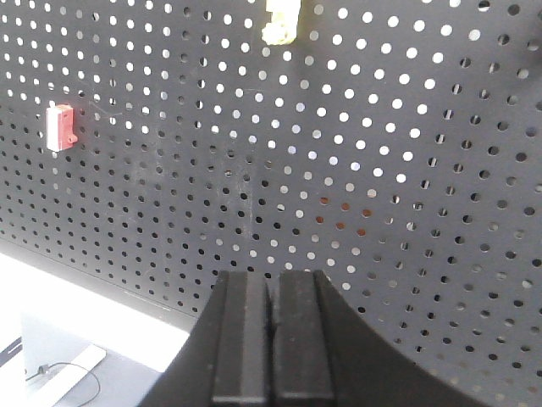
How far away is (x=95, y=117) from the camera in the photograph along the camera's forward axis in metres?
0.366

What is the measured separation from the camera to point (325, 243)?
1.063ft

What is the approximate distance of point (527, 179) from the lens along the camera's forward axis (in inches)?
10.45

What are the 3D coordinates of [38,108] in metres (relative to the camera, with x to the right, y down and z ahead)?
(-0.212, -0.073, 0.384)

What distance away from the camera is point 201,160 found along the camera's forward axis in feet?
1.122

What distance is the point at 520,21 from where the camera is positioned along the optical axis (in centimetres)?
24.3

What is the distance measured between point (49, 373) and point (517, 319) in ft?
4.895

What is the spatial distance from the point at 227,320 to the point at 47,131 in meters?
0.369

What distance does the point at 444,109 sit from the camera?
26.9cm

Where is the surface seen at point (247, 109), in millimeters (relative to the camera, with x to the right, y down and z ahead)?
(-17, -60, 314)

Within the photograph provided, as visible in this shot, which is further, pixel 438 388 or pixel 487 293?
pixel 487 293

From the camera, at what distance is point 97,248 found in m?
0.415

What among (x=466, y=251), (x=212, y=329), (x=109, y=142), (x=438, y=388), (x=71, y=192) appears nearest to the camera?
(x=438, y=388)

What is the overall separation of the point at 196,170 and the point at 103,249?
14.3cm

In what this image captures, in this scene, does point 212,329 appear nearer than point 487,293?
Yes

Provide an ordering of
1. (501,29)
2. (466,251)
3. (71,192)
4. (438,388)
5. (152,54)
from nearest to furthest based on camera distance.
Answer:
(438,388)
(501,29)
(466,251)
(152,54)
(71,192)

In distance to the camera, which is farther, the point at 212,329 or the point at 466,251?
the point at 466,251

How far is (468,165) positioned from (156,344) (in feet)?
1.028

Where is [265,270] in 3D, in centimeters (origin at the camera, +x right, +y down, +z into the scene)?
(-0.5, 6.9, 35.2)

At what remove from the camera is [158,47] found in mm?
324

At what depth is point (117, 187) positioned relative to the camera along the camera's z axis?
0.382 m

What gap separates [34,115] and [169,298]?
0.694 ft

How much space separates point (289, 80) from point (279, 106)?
0.020m
